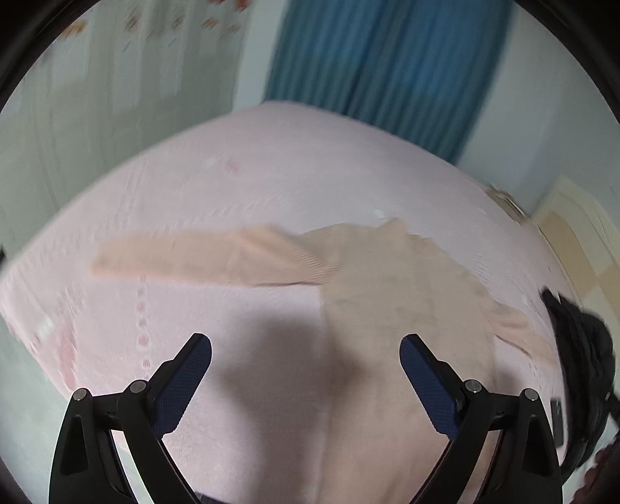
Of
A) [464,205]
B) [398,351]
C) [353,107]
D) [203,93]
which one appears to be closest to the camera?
[398,351]

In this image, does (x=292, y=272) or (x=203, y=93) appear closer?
(x=292, y=272)

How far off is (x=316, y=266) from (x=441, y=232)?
0.427 metres

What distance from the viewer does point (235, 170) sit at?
55.3 cm

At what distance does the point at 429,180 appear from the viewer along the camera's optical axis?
2.934 ft

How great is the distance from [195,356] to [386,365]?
275 mm

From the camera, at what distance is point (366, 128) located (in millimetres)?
1272

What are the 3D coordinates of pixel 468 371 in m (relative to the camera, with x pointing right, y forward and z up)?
(0.277, 0.312, -0.173)

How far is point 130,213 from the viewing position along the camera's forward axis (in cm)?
37.9

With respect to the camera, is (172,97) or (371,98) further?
(371,98)

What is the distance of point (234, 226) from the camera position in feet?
1.368

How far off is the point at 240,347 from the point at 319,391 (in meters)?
0.110

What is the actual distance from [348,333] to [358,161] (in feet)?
2.205

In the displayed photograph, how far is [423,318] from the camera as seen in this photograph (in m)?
0.363

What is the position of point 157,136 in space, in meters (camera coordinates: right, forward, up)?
(-1.018, 1.228, 0.920)

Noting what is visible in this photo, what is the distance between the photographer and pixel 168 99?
112.2 cm

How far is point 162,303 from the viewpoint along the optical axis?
11.16 inches

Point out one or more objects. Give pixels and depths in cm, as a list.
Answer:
- pink bed (271, 174): 57.3 cm
- peach ribbed sweater (387, 294): 38.4 cm
